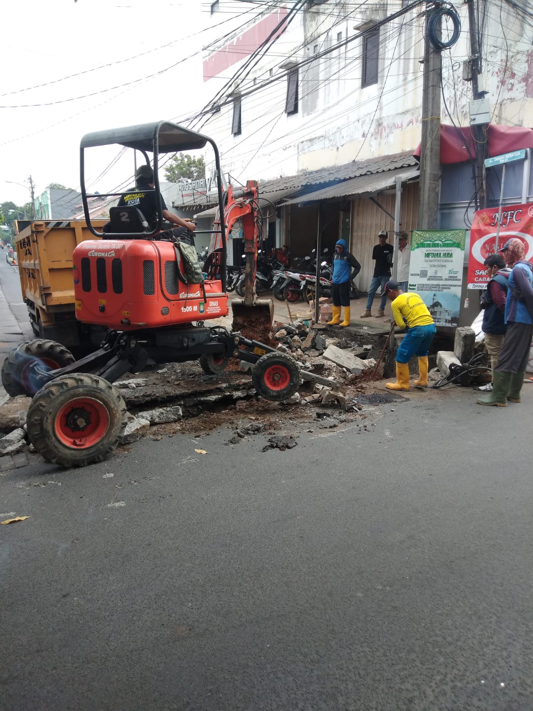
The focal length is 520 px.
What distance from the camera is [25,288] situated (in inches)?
410

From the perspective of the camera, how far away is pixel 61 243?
27.9 feet

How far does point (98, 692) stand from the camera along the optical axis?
2236 mm

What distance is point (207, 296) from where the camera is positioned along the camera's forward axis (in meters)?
6.05

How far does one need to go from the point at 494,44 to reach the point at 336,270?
21.3 ft

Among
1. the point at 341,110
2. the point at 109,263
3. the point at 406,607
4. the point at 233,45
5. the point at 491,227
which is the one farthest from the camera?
the point at 233,45

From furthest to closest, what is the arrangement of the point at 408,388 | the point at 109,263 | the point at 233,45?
the point at 233,45 > the point at 408,388 > the point at 109,263

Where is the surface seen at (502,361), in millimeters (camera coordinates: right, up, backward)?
(2827, -72, -6281)

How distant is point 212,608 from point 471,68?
11.9m

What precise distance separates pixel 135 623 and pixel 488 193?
33.7ft

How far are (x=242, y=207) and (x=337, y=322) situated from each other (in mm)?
4620

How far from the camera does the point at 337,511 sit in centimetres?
378

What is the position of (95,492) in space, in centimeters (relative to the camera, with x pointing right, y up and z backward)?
(-136, -109, -418)

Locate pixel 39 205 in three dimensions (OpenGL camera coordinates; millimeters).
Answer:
(-27355, 18049, -63156)

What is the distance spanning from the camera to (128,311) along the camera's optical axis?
5.34 meters

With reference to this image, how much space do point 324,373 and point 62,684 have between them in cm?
621

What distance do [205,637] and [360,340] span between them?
8.20 meters

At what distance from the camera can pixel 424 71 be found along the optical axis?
30.0 ft

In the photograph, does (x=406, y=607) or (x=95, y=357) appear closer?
(x=406, y=607)

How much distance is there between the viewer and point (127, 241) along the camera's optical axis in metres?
5.32

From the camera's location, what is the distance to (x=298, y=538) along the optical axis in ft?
11.2

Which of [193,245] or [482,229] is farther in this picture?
[482,229]
